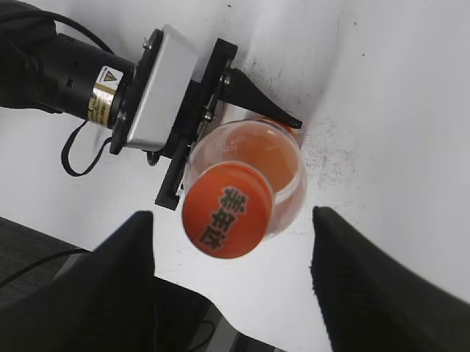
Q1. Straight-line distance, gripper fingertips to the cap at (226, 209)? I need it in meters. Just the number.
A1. 0.013

